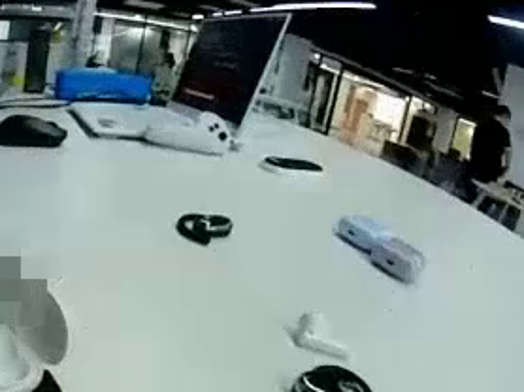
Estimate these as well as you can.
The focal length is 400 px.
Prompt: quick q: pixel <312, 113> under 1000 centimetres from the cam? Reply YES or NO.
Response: YES

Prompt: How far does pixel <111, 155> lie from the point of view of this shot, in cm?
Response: 46.7 centimetres

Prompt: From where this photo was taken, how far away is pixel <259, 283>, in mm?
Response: 252 millimetres

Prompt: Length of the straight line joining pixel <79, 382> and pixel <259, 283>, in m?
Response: 0.140 metres

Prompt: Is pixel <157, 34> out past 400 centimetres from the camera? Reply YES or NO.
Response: YES

